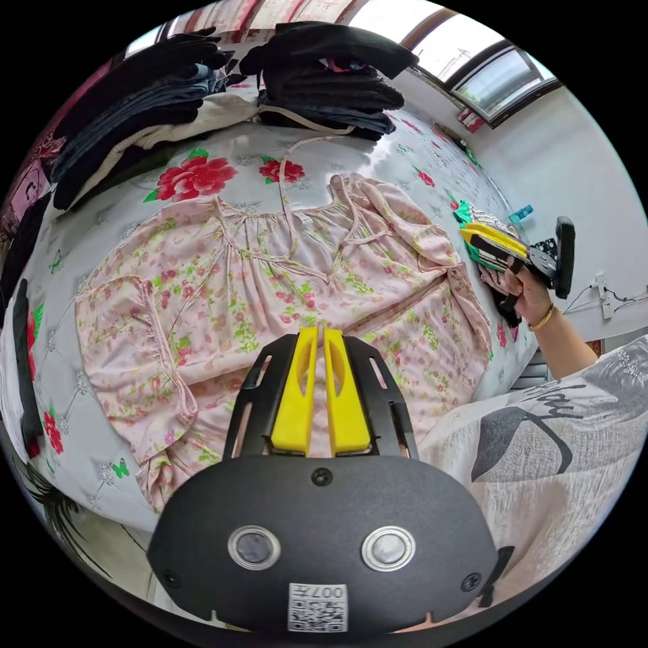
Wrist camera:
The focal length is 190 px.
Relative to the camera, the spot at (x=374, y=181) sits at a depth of 335mm.
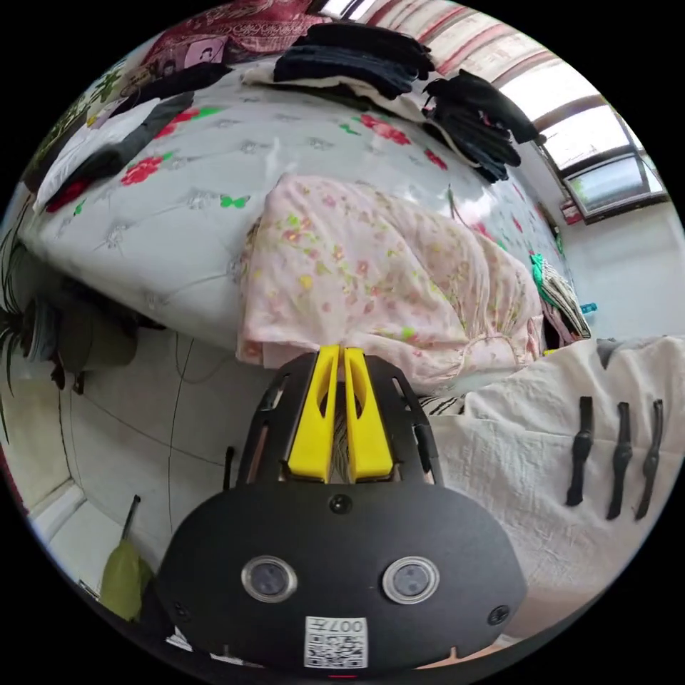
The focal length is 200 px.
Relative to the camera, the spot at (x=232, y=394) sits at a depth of 969mm.
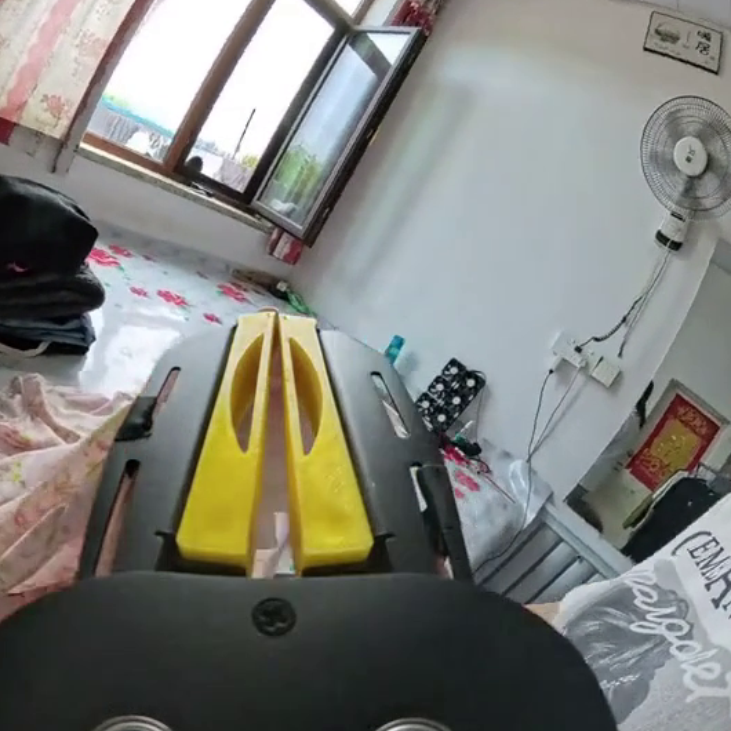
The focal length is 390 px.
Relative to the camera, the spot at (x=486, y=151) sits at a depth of 2066mm.
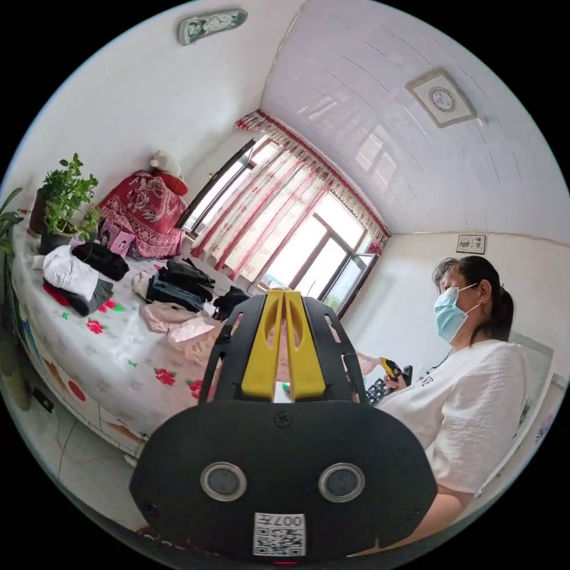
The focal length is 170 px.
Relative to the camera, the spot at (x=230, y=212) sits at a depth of 2141mm.
